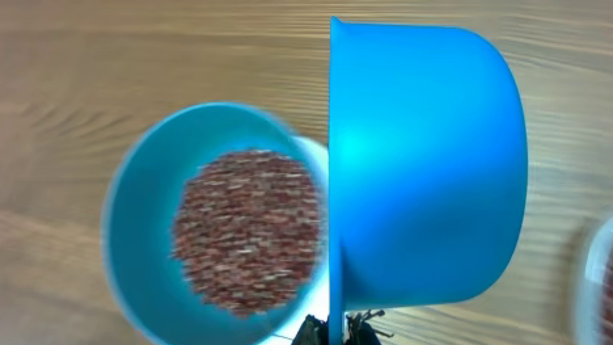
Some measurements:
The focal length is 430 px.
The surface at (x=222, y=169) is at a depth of 34.5 centimeters.
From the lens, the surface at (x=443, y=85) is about 9.4 centimeters away.
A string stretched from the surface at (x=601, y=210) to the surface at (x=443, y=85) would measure 27.5 centimeters.
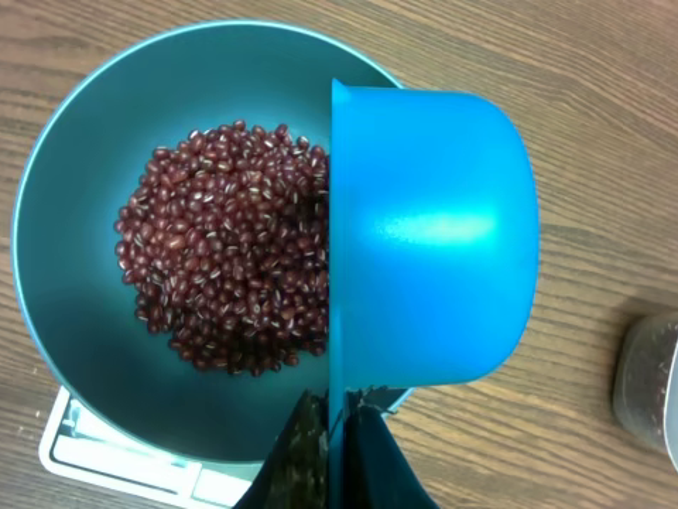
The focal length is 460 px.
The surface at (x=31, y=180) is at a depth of 15.9 centimeters.
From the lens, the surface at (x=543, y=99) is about 31.1 centimeters away.
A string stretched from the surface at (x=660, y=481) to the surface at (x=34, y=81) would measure 46.7 centimeters.
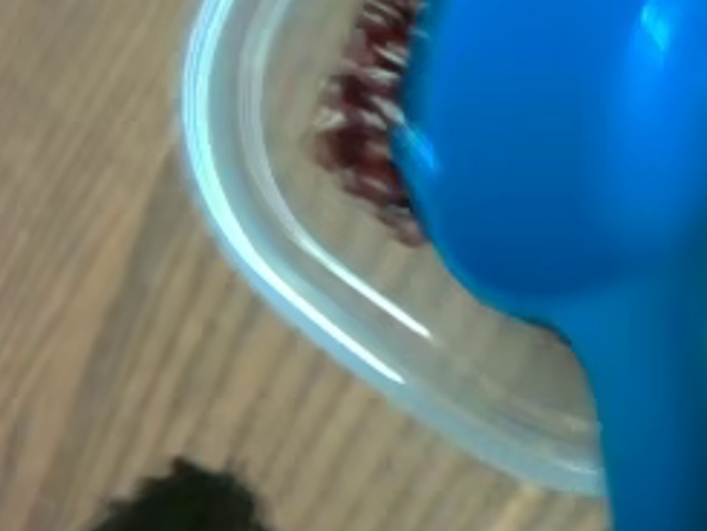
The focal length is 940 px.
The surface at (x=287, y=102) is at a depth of 17.1 centimeters.
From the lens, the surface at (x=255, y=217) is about 16.5 centimeters away.
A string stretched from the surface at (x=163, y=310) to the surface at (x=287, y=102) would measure 10.1 centimeters.
